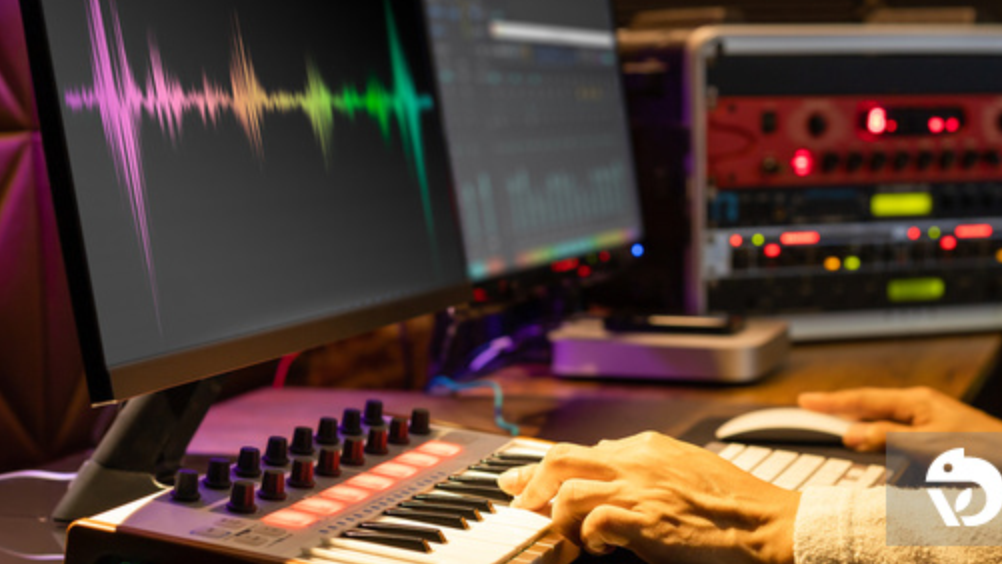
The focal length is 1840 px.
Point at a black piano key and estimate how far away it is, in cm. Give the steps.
Pixel: (389, 541)
Opposite edges: (343, 533), (431, 549)
Size in pixels = sqrt((431 - 343)^2 + (549 - 533)^2) = 89 px
Real size ≈ 5.1 cm
Distance from the camera = focal length * real size / size in pixels = 1840 * 5.1 / 89 = 105.4 cm
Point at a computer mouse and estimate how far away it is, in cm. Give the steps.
Pixel: (785, 427)
Opposite edges: (717, 429), (851, 425)
Size in pixels = sqrt((851 - 717)^2 + (429 - 425)^2) = 134 px
Real size ≈ 10.2 cm
Distance from the camera = focal length * real size / size in pixels = 1840 * 10.2 / 134 = 140.1 cm
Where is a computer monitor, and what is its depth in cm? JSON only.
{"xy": [221, 79], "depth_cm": 116.6}
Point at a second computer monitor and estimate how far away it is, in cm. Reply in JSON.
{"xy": [527, 81], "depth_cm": 163.0}
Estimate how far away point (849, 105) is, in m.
1.892
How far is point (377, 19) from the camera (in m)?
1.331
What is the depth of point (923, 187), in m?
1.908
